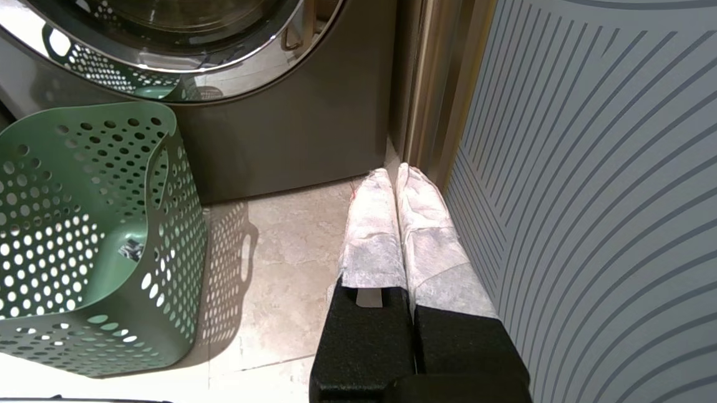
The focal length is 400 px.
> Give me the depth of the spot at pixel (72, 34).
55.6 centimeters.
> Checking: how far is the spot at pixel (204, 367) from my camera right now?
Roughly 69.2 centimeters from the viewpoint.
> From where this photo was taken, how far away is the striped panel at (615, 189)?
Around 22.5 centimeters.
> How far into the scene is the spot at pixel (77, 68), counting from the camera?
I'd say 60.6 centimeters.
